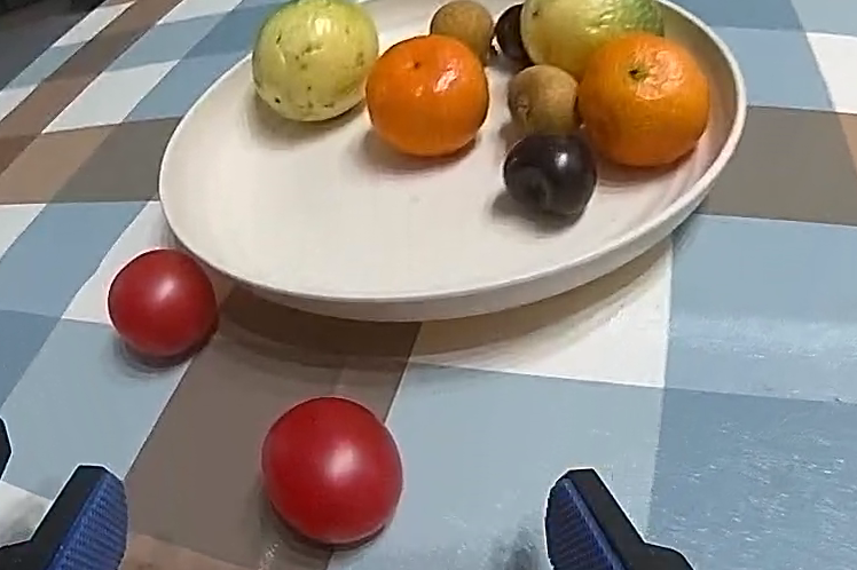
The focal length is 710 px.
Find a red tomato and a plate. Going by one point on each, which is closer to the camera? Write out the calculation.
Red tomato: at (330, 452), depth ≈ 13.9 cm
Plate: at (323, 220), depth ≈ 23.2 cm
Compare the depths: 13.9 < 23.2
Closer: red tomato
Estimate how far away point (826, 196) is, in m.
0.177
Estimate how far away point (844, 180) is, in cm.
18.0
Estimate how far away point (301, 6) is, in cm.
24.7
